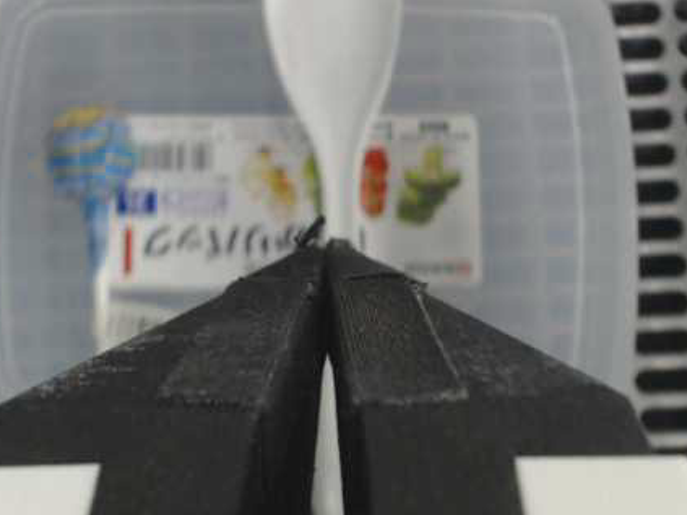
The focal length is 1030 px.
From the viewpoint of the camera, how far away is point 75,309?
31.6 centimetres

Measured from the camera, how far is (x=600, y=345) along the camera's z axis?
0.316m

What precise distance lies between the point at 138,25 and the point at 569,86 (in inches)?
5.48

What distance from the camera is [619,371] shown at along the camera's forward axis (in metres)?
0.314

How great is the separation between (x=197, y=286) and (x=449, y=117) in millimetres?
95

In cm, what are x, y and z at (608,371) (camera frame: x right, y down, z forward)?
(8.0, 3.5, 31.5)

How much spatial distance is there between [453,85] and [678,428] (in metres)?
0.174

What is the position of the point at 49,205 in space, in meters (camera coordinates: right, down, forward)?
(-0.091, -0.016, 0.320)

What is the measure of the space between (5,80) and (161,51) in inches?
1.96

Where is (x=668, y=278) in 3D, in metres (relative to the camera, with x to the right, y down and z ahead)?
(0.128, 0.008, 0.407)

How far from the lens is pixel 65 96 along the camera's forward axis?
326 mm

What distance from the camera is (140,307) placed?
1.030ft

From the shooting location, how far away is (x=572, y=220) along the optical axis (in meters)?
0.321

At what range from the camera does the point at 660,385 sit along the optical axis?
0.409m

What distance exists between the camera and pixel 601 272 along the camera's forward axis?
1.041ft

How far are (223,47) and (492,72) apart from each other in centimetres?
8.6

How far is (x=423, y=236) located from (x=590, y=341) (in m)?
0.060

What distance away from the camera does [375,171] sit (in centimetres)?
32.3
